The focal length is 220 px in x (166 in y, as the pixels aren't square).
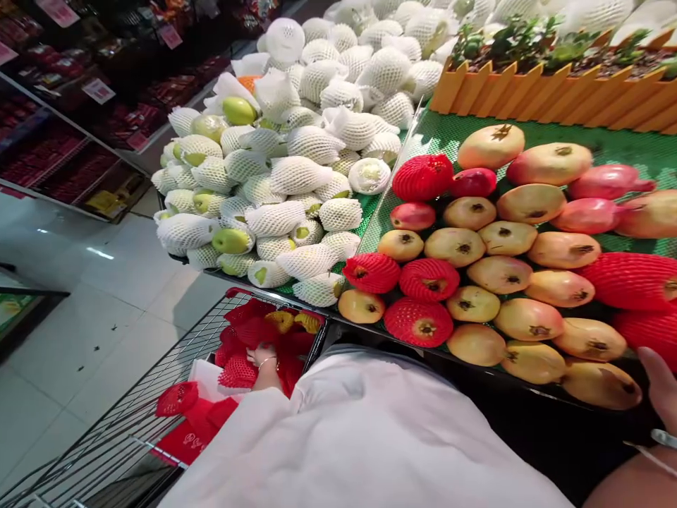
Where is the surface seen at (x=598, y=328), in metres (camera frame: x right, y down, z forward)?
(0.395, 0.152, 0.367)

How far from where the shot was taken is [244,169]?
44.2 cm

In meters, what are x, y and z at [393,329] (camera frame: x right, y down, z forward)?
(0.092, 0.170, 0.383)

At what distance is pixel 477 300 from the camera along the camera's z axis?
377 millimetres

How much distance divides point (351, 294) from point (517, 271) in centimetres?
26.5

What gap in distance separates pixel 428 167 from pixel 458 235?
0.15 metres

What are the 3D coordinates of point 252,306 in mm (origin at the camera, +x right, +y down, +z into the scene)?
(-331, 269, 822)

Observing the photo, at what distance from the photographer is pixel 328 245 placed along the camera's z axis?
0.46 m

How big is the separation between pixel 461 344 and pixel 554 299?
0.566 ft

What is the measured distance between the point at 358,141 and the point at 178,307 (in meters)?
1.93

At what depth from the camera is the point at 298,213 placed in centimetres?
44.9

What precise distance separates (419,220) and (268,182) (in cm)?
30.3

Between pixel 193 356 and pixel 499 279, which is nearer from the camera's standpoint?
pixel 499 279

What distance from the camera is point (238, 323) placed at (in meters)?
0.76

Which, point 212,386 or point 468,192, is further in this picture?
point 212,386

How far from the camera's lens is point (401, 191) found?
0.44m

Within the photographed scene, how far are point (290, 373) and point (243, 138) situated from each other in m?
0.82

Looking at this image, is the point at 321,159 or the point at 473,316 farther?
the point at 321,159

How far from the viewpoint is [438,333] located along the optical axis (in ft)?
1.18

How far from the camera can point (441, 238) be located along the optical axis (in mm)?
391

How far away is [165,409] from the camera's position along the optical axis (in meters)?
0.64
